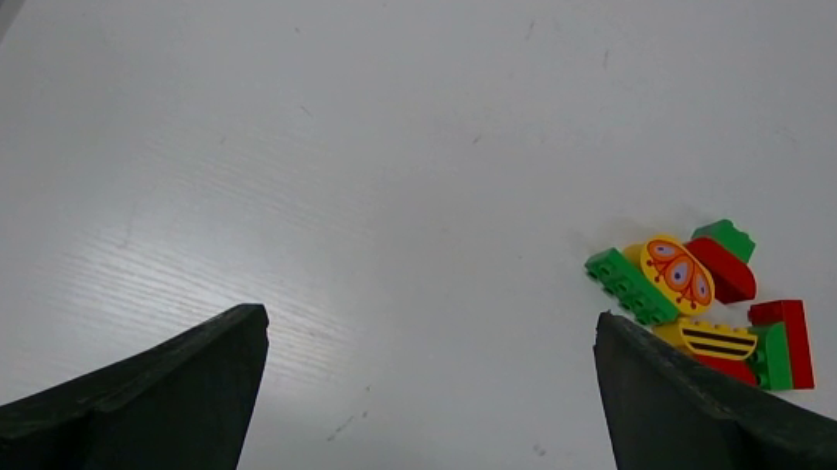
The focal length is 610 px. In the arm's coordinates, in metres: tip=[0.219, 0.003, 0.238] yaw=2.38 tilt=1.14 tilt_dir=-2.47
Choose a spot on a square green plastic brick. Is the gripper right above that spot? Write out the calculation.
Square green plastic brick: pixel (769, 365)
Going straight down, the gripper lands at: (332, 370)
Gap right in the picture ≈ 0.293 m
Gap up in the picture ≈ 0.007 m
Picture right, in the arm's axes = (cos(yaw), sin(yaw)) = (cos(2.38), sin(2.38)) = (-0.724, 0.690)
Picture up, in the arm's axes = (-sin(yaw), cos(yaw)) = (-0.690, -0.724)
Move = gap right · picture right + gap up · picture up = 0.293 · (-0.724, 0.690) + 0.007 · (-0.690, -0.724) = (-0.217, 0.197) m
Goal = tip + move = (0.219, 0.003) + (-0.217, 0.197) = (0.002, 0.200) m
Length of the move = √((-0.217)² + 0.197²) = 0.293 m
Lined up (within 0.02 m)? 0.293 ≥ 0.02, so no
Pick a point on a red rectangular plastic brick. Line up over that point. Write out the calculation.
Red rectangular plastic brick: pixel (783, 311)
Going straight down, the gripper lands at: (332, 370)
Gap right in the picture ≈ 0.309 m
Gap up in the picture ≈ 0.045 m
Picture right, in the arm's axes = (cos(yaw), sin(yaw)) = (cos(2.38), sin(2.38)) = (-0.724, 0.690)
Picture up, in the arm's axes = (-sin(yaw), cos(yaw)) = (-0.690, -0.724)
Move = gap right · picture right + gap up · picture up = 0.309 · (-0.724, 0.690) + 0.045 · (-0.690, -0.724) = (-0.255, 0.181) m
Goal = tip + move = (0.219, 0.003) + (-0.255, 0.181) = (-0.036, 0.184) m
Length of the move = √((-0.255)² + 0.181²) = 0.313 m
Already lined up (within 0.02 m)? 0.313 ≥ 0.02, so no
